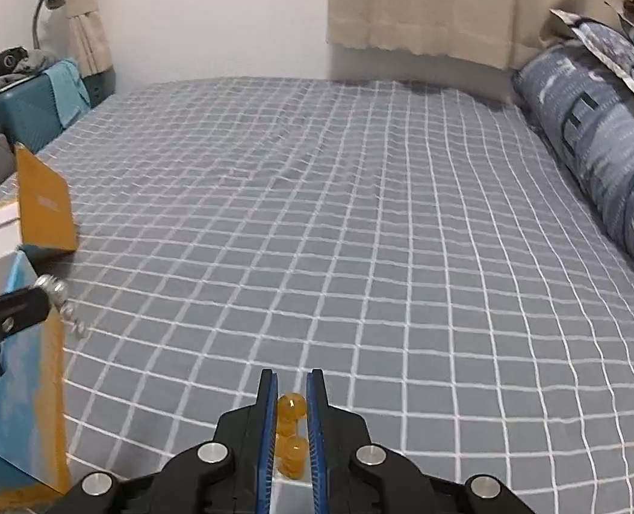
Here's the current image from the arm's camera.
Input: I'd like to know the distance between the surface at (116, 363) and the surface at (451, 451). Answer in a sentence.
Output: A string stretched from the surface at (116, 363) to the surface at (451, 451) would measure 13.4in.
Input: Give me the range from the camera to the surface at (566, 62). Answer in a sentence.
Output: The surface at (566, 62) sits 27.9in from the camera.
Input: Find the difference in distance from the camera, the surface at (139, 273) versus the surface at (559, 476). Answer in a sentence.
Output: The offset in depth of the surface at (139, 273) relative to the surface at (559, 476) is 8.5in.
